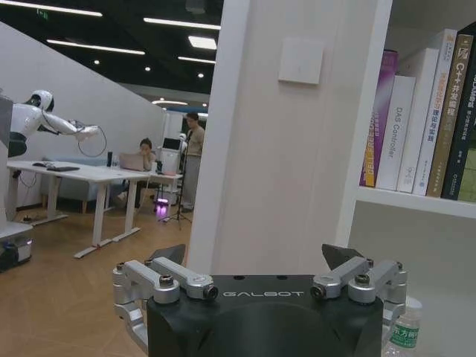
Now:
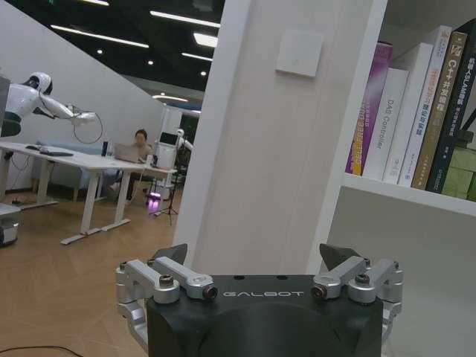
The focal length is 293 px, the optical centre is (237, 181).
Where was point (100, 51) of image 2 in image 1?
[96, 62]
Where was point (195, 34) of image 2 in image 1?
[189, 37]
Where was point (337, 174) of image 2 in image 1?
[351, 189]
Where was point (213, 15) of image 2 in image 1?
[206, 18]
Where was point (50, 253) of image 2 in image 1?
[64, 268]
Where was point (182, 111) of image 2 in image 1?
[183, 115]
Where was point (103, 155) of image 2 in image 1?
[109, 165]
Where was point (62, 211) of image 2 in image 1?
[73, 224]
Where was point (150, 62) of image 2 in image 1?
[147, 69]
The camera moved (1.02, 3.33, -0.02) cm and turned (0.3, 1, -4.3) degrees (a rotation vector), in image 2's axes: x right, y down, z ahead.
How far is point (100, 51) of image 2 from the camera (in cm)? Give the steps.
In image 1: (96, 62)
Lens distortion: small
With the camera's turn undone = (96, 62) rotated by (-0.3, -1, 4.3) degrees = (99, 52)
Disparity in x = 99 - 100 = -1 px, too small to triangulate
Depth by eye ≈ 619.9 cm
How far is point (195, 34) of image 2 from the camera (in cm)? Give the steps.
In image 1: (189, 37)
Lens distortion: small
With the camera's turn undone = (189, 37) rotated by (-0.3, -1, 4.3) degrees = (195, 35)
Disparity in y = 35 - 34 = 1 px, too small to triangulate
Depth by eye ≈ 613.9 cm
